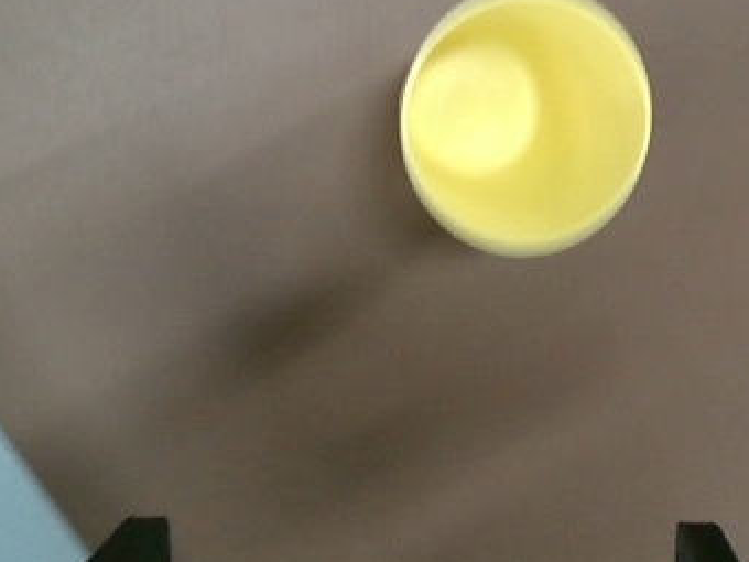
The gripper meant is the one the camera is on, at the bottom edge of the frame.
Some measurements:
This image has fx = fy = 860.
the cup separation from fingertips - 18.6 centimeters.
